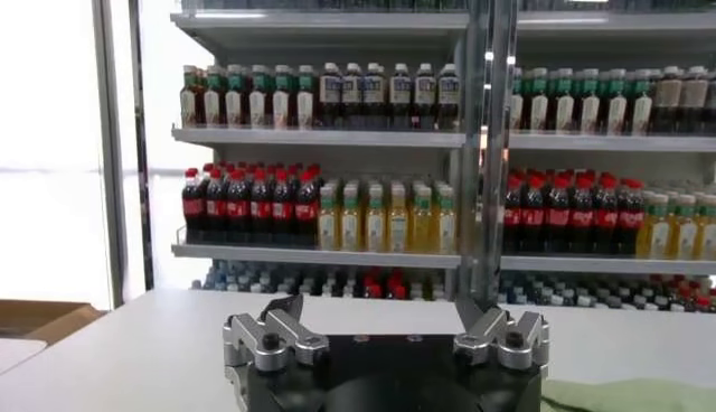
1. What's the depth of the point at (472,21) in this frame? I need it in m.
1.064 metres
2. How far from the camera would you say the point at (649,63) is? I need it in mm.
1321 millimetres
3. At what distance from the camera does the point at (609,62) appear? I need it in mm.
1322 millimetres
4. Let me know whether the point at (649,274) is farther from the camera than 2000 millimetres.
no
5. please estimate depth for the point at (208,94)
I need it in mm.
1114 millimetres
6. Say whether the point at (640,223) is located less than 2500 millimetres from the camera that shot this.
yes
